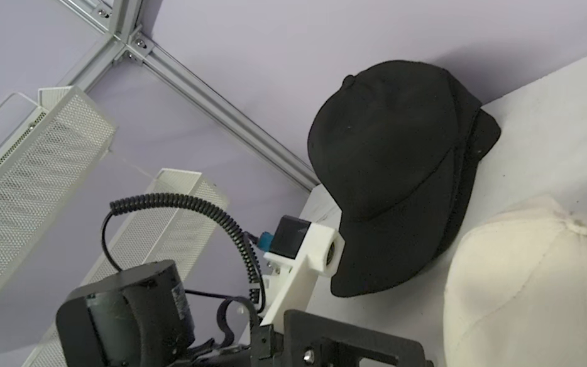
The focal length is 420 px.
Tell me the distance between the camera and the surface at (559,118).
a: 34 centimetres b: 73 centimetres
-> a
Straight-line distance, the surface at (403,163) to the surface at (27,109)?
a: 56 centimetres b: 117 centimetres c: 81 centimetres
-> a
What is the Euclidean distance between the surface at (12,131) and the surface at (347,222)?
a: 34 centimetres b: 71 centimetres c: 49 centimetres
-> c
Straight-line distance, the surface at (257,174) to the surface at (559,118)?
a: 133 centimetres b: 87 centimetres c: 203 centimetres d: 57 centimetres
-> d
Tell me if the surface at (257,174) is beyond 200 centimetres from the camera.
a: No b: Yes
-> a
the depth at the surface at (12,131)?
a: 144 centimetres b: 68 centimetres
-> b
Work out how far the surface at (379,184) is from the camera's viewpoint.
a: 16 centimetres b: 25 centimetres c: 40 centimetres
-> c
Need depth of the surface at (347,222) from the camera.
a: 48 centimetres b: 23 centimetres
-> a
